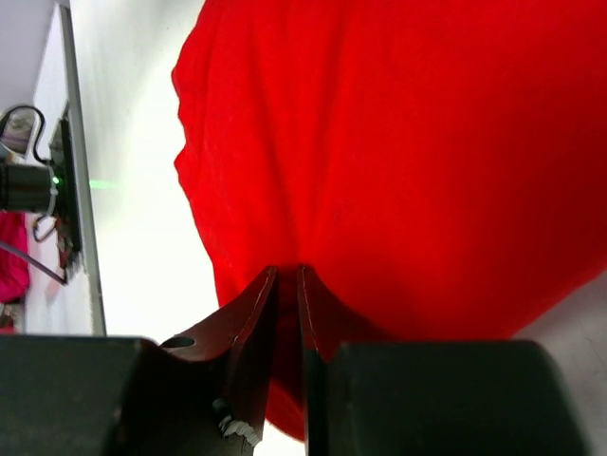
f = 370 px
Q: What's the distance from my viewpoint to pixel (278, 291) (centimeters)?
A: About 13.6 cm.
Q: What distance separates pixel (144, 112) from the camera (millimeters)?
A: About 311 mm.
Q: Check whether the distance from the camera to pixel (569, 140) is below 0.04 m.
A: No.
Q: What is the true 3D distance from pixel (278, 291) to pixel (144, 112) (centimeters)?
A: About 24.7 cm.
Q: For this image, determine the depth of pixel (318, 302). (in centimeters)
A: About 10.3 cm.
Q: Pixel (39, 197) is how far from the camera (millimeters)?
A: About 462 mm.
